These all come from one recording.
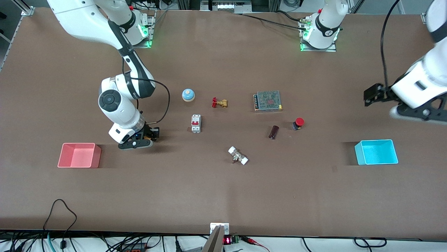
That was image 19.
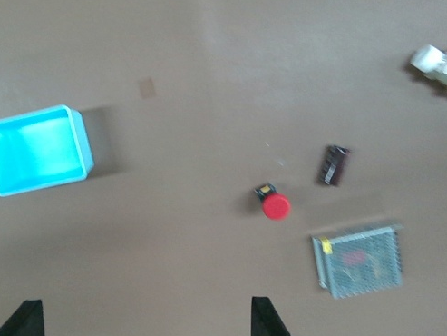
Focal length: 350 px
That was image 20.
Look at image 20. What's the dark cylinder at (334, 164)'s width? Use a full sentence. Edge to edge, the dark cylinder at (334, 164) spans 1.5 in.
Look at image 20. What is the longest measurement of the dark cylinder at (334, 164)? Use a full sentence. The true length of the dark cylinder at (334, 164), not its pixel size, is 2.4 in.
